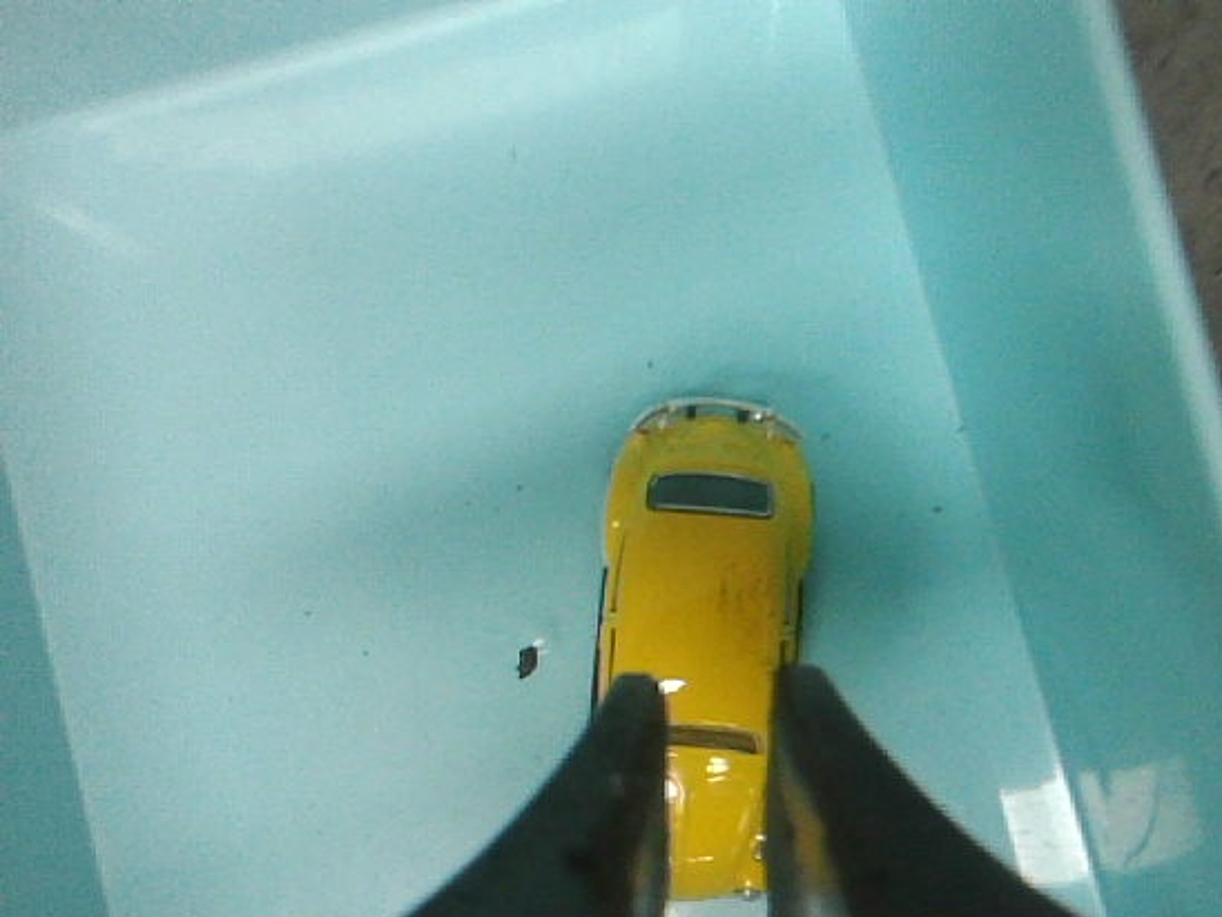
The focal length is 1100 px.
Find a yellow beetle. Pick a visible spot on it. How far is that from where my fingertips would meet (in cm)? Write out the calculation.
Where the fingertips would meet: at (711, 804), depth ≈ 11.6 cm
Yellow beetle: at (703, 581), depth ≈ 22.2 cm
Ahead = object depth - fingertip depth = 22.2 - 11.6 = 10.6 cm
Right of the fingertips ≈ -0.2 cm
Down from the fingertips ≈ -1.5 cm
Straight-line distance = √(ahead² + right² + down²) = √(10.6² + (-0.2)² + (-1.5)²) = 10.7 cm
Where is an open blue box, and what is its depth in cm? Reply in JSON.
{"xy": [337, 447], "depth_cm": 26.3}
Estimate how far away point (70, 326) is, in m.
0.264
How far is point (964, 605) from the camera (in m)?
0.262
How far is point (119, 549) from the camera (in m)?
0.259
